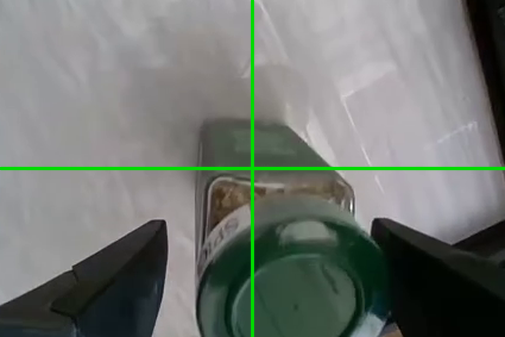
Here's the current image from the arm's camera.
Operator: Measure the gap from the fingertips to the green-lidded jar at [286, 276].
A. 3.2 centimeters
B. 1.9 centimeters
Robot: A
